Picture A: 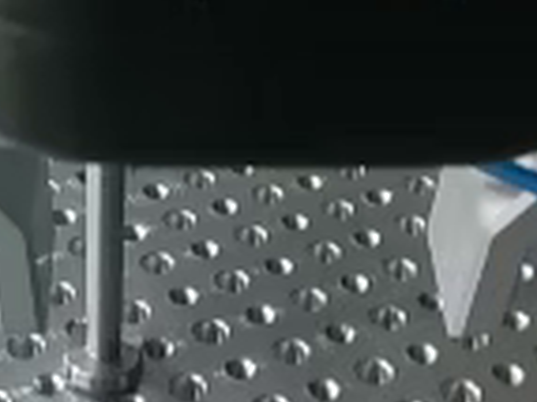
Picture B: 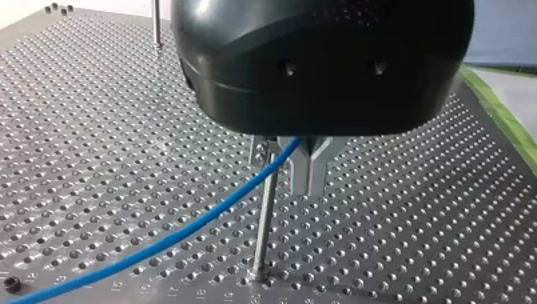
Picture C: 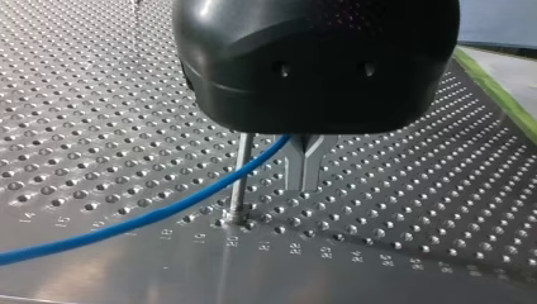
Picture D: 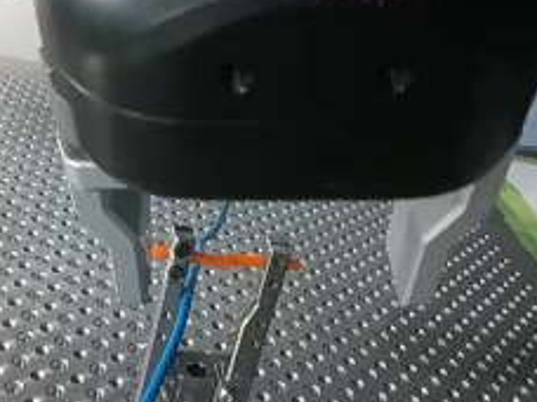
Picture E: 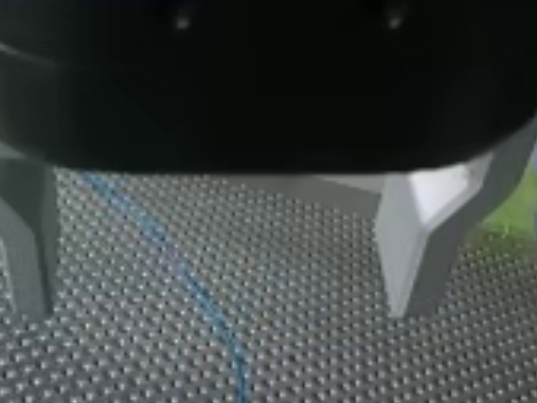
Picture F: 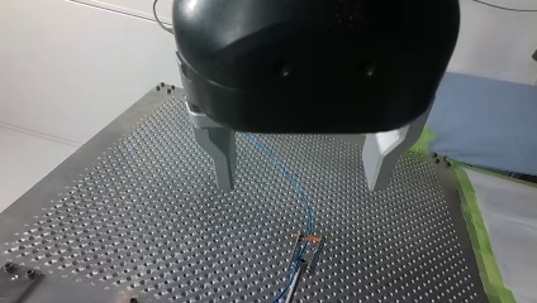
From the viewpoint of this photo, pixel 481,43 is 1.36 metres away.
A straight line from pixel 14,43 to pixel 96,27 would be 0.40 metres long.
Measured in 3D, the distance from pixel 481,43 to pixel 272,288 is 1.24 metres.
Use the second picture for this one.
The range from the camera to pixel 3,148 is 0.41 metres.
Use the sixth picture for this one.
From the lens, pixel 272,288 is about 0.57 metres away.
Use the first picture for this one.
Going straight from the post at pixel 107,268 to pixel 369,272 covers 0.08 metres.
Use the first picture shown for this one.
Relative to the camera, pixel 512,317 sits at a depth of 0.29 metres.
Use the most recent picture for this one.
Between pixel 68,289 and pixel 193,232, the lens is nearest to pixel 68,289.
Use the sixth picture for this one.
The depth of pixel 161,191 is 0.70 metres.
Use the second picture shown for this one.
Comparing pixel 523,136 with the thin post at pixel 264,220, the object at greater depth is pixel 523,136.
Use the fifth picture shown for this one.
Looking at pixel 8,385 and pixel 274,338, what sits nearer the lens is pixel 8,385.
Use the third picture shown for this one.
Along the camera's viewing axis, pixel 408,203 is 0.30 metres out.
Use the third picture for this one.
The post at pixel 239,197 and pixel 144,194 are 0.07 metres apart.
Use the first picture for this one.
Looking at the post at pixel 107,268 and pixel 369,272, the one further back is pixel 369,272.
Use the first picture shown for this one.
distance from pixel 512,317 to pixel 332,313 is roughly 0.05 metres
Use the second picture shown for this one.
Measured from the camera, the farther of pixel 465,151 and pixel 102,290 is pixel 465,151.
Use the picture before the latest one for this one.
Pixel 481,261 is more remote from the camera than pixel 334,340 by 0.19 metres.
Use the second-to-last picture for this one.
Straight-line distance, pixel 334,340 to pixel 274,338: 0.05 metres.
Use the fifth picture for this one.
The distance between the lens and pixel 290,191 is 1.03 metres.
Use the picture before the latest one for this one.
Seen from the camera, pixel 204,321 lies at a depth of 0.79 metres.
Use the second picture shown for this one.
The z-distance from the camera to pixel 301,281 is 0.31 metres.
